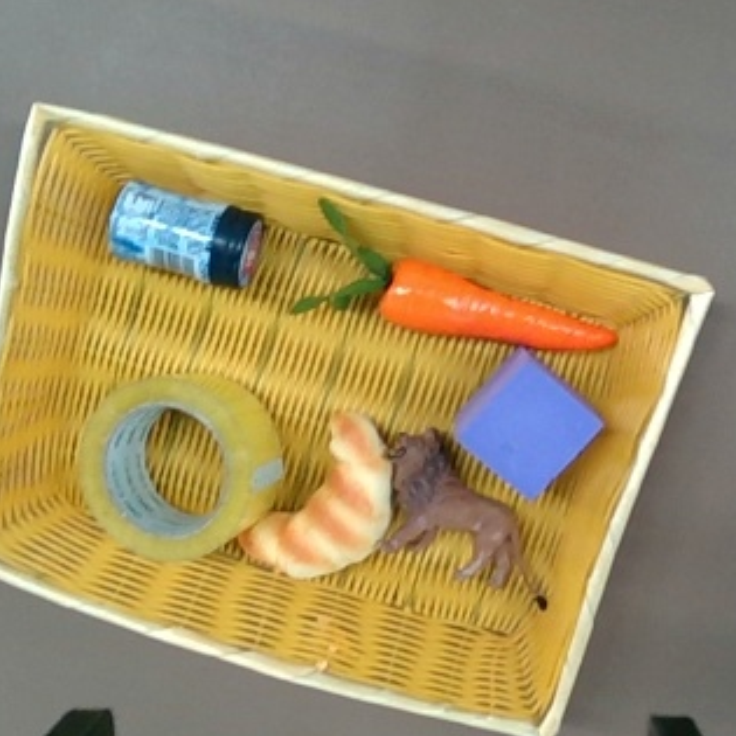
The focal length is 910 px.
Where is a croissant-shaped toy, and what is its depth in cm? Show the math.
Position in the image: (311, 543)
Opposite edges: (283, 571), (383, 445)
Span in the image = √((383 − 283)² + (571 − 445)²) = 161 px
True span ≈ 10.1 cm
Distance from the camera = focal length × true span / span in the image = 910 × 10.1 / 161 = 57.1 cm
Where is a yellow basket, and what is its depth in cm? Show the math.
Position in the image: (389, 632)
Opposite edges: (247, 664), (375, 190)
Span in the image = √((375 − 247)² + (664 − 190)²) = 491 px
True span ≈ 29.0 cm
Distance from the camera = focal length × true span / span in the image = 910 × 29.0 / 491 = 53.7 cm
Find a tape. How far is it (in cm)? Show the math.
Position in the image: (146, 522)
Opposite edges: (80, 467), (281, 467)
Span in the image = 281 − 80 = 201 px
True span ≈ 11.9 cm
Distance from the camera = focal length × true span / span in the image = 910 × 11.9 / 201 = 53.9 cm
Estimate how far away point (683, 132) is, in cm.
54.4
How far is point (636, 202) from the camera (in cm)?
55.2
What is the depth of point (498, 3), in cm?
53.7
